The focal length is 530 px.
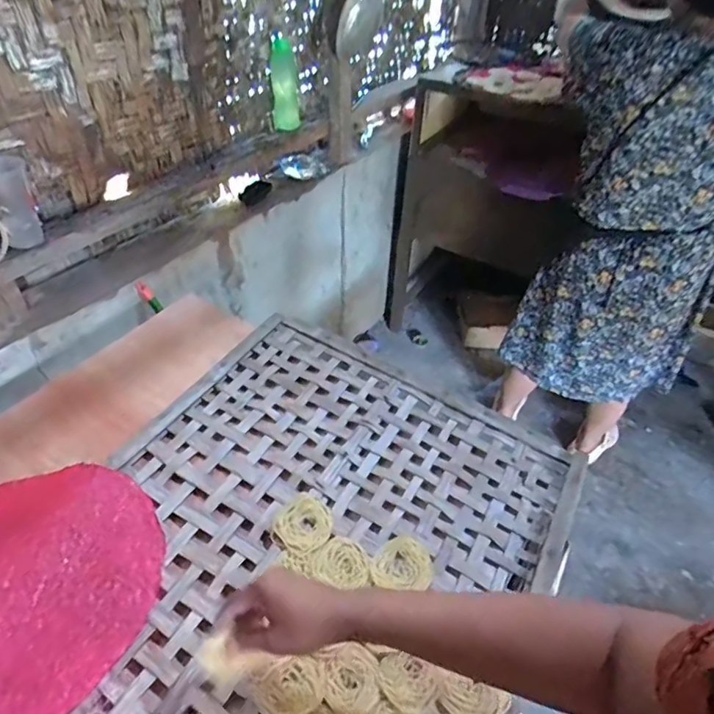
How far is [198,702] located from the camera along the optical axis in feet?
1.799

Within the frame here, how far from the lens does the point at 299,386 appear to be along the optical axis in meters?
0.907

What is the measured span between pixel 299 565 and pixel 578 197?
43.78 inches

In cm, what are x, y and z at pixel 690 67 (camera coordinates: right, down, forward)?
(64.5, -55.8, 102.3)

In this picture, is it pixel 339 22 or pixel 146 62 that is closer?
pixel 146 62

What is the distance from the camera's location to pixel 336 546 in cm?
67.4

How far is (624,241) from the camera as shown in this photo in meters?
1.242

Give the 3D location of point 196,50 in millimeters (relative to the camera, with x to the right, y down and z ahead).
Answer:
(-358, -683, 1180)

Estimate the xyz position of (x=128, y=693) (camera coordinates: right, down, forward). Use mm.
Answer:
(-237, 351, 551)

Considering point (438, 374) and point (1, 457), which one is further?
point (438, 374)

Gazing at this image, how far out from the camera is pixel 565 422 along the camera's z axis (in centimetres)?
203.1

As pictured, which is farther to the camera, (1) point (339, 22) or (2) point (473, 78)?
(2) point (473, 78)

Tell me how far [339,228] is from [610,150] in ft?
2.728

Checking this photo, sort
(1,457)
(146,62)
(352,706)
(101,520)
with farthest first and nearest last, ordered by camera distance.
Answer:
(146,62) → (1,457) → (101,520) → (352,706)

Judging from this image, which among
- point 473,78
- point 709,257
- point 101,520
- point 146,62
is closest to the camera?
point 101,520

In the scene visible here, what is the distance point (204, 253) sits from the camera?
1.252 m

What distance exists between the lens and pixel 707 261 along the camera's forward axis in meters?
1.255

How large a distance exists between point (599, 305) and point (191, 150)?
109.6cm

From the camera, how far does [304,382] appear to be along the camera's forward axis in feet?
3.009

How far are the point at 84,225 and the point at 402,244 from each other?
1.342 metres

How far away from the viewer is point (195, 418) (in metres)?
0.839

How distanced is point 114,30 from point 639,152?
1.088 meters

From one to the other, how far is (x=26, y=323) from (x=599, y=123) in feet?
4.077
